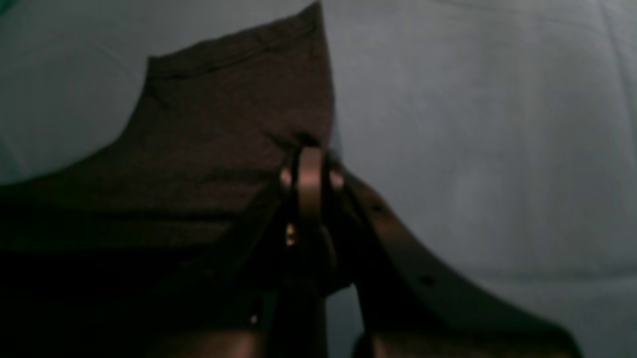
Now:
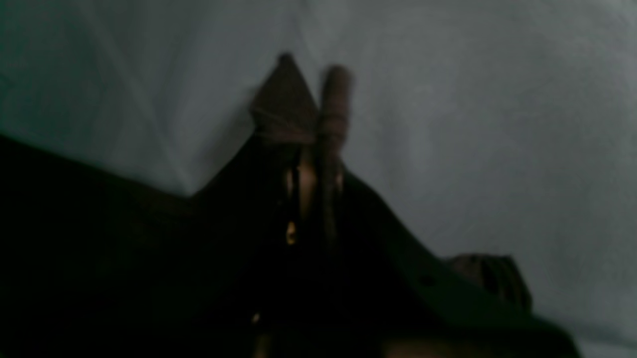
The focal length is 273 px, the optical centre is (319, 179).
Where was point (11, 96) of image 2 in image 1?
out of view
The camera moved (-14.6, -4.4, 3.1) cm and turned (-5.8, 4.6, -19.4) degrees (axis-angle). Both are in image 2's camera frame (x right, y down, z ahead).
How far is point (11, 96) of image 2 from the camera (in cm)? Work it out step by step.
In image 1: out of view, so can't triangulate
Depth ~ 22.5 cm
